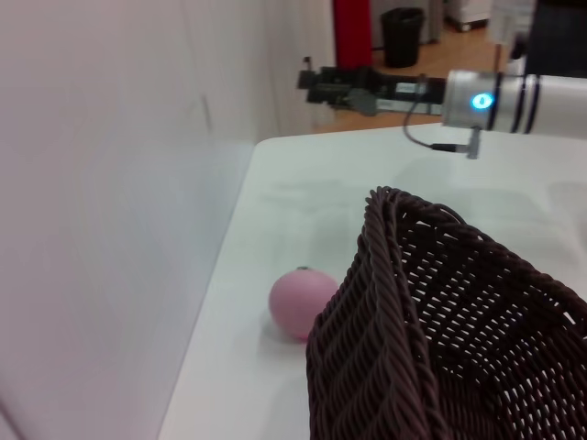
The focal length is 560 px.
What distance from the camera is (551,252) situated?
0.551 metres

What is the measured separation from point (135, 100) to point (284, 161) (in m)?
0.361

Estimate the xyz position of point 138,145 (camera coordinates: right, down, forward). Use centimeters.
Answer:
(-11.3, -5.9, 42.6)

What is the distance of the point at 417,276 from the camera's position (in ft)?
1.345

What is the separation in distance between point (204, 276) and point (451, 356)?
0.256 m

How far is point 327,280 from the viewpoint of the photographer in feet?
1.573

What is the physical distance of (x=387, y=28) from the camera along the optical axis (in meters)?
2.438

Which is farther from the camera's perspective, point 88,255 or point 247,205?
point 247,205

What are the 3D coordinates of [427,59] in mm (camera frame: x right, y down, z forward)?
(629, -733, 2521)

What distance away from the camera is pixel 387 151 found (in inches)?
29.70

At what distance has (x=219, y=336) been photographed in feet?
1.683

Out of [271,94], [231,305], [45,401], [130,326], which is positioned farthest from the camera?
[271,94]

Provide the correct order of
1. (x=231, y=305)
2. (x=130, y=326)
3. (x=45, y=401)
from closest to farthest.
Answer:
(x=45, y=401) < (x=130, y=326) < (x=231, y=305)

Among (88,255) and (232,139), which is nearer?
(88,255)

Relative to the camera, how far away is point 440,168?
704 mm

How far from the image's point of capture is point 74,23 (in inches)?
13.42

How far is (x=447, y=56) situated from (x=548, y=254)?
216.1 centimetres

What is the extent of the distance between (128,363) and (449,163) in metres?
0.479

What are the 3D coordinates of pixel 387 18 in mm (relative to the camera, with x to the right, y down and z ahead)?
(432, -881, 2430)

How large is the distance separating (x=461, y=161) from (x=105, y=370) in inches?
20.30

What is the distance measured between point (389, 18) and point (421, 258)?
225.1 centimetres

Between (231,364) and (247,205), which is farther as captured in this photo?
(247,205)

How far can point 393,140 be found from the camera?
77.6 cm
